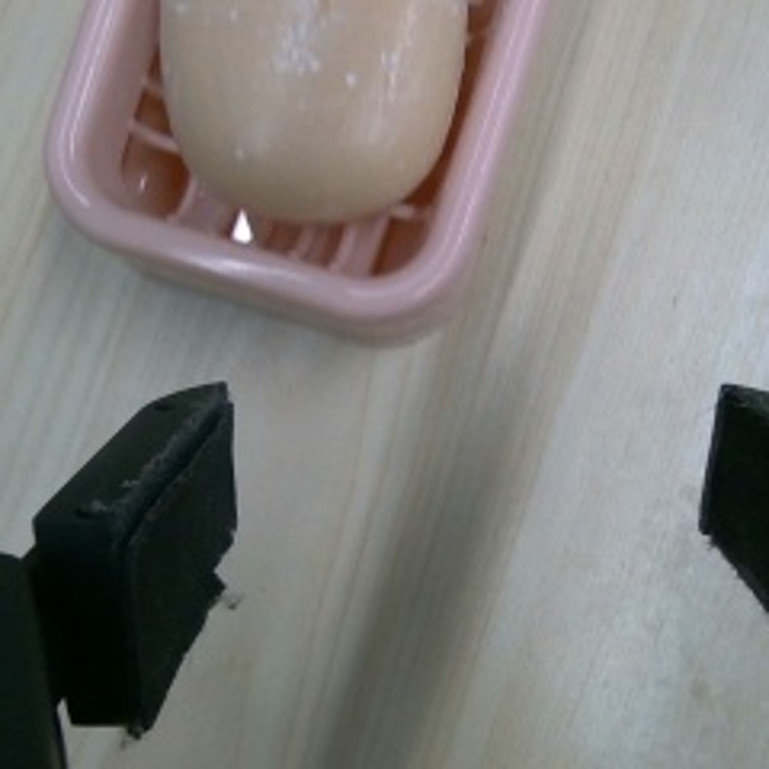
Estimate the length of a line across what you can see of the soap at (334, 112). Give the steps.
Physical span ≈ 5.2 cm
Edges: (168, 112), (453, 112)
Span in pixels = 453 - 168 = 285 px
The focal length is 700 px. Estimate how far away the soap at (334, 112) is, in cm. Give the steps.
Depth = focal length * physical span / span in pixels = 700 * 5.2 / 285 = 12.8 cm
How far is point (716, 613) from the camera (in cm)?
15.6
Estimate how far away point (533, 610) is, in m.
0.157
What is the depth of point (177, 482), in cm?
7.7
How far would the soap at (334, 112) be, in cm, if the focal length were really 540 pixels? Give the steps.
Depth = focal length * physical span / span in pixels = 540 * 5.2 / 285 = 9.9 cm
